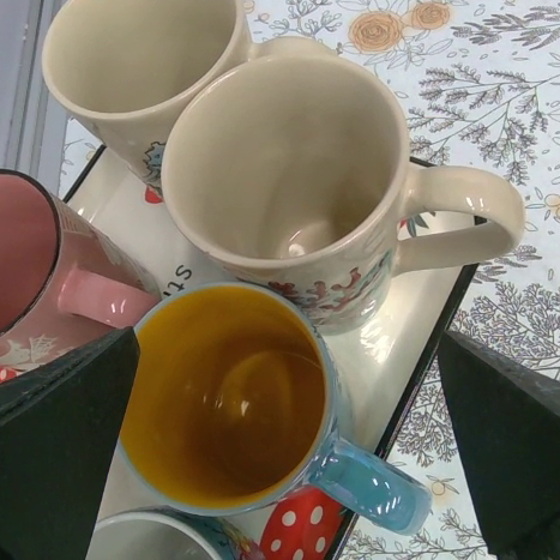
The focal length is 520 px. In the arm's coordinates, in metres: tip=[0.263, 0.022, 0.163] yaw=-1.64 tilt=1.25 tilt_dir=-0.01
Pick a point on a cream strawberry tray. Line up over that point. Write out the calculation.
Cream strawberry tray: at (384, 353)
Where the gripper would land: (338, 409)
Offset right in the picture ≈ 0.027 m
Offset up in the picture ≈ 0.030 m
Picture right, in the arm's axes = (cos(yaw), sin(yaw)) = (cos(-1.64), sin(-1.64)) = (-0.069, -0.998)
Picture up, in the arm's axes = (-sin(yaw), cos(yaw)) = (0.998, -0.069)
Move = offset right × picture right + offset up × picture up = 0.027 × (-0.069, -0.998) + 0.030 × (0.998, -0.069) = (0.028, -0.029) m
New position = tip + move = (0.263, 0.022) + (0.028, -0.029) = (0.291, -0.007) m
Length of the move = √(0.028² + (-0.029)²) = 0.040 m
Lined up to begin with (within 0.02 m)? 0.040 ≥ 0.02, so no
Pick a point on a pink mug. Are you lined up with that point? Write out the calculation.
Pink mug: at (12, 283)
Where the gripper would land: (338, 409)
Offset right in the picture ≈ -0.162 m
Offset up in the picture ≈ 0.058 m
Picture right, in the arm's axes = (cos(yaw), sin(yaw)) = (cos(-1.64), sin(-1.64)) = (-0.069, -0.998)
Picture up, in the arm's axes = (-sin(yaw), cos(yaw)) = (0.998, -0.069)
Move = offset right × picture right + offset up × picture up = -0.162 × (-0.069, -0.998) + 0.058 × (0.998, -0.069) = (0.069, 0.158) m
New position = tip + move = (0.263, 0.022) + (0.069, 0.158) = (0.332, 0.180) m
Length of the move = √(0.069² + 0.158²) = 0.172 m
Lined up (within 0.02 m)? 0.172 ≥ 0.02, so no
